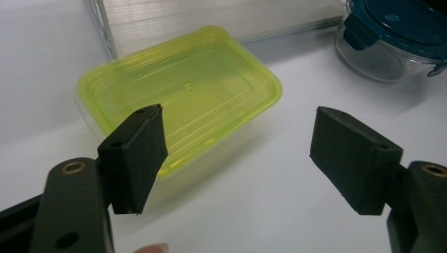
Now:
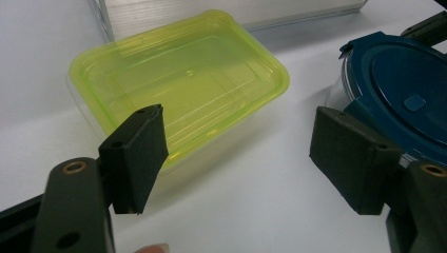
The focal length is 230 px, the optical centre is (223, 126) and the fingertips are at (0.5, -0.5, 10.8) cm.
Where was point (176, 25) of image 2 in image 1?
[175, 41]
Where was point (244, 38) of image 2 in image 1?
[238, 51]
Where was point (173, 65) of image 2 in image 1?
[173, 79]
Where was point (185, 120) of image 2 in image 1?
[184, 130]
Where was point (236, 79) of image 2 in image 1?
[233, 90]
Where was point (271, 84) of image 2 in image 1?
[265, 94]
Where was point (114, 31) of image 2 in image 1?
[117, 47]
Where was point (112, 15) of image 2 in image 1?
[114, 32]
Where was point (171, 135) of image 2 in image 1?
[172, 145]
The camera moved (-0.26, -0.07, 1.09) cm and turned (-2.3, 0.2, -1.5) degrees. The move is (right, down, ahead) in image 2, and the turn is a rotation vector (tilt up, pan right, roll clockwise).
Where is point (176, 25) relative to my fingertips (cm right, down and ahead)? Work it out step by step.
Same point in image 1: (175, 41)
Lens distortion: small
With the camera's turn undone = (175, 41) rotated by (2.3, -0.2, 1.5) degrees = (176, 29)
Shift in y = 29 − 25 = 4 px, too small to triangulate
Depth by eye ≈ 20.0 cm
Right of the camera = (x − centre x) × depth ÷ focal length = (176 − 223) × 20.0 ÷ 230 = -4.1 cm
Down from the camera = (y − centre y) × depth ÷ focal length = (25 − 126) × 20.0 ÷ 230 = -8.8 cm
Offset = (right, down, depth) − fingertips = (-4.1, -8.8, 20.0) − (0.5, -0.5, 10.8) = (-4.6, -8.3, 9.2) cm
Would the fingertips close on that exact spot? no
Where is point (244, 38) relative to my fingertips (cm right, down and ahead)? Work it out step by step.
Same point in image 1: (238, 51)
Lens distortion: small
With the camera's turn undone = (238, 51) rotated by (2.3, -0.2, 1.5) degrees = (240, 41)
Shift in x = 240 − 244 = -4 px, too small to triangulate
Depth by eye ≈ 21.4 cm
Right of the camera = (x − centre x) × depth ÷ focal length = (244 − 223) × 21.4 ÷ 230 = 2.0 cm
Down from the camera = (y − centre y) × depth ÷ focal length = (38 − 126) × 21.4 ÷ 230 = -8.2 cm
Offset = (right, down, depth) − fingertips = (2.0, -8.2, 21.4) − (0.5, -0.5, 10.8) = (1.5, -7.7, 10.6) cm
Would the fingertips close on that exact spot? no
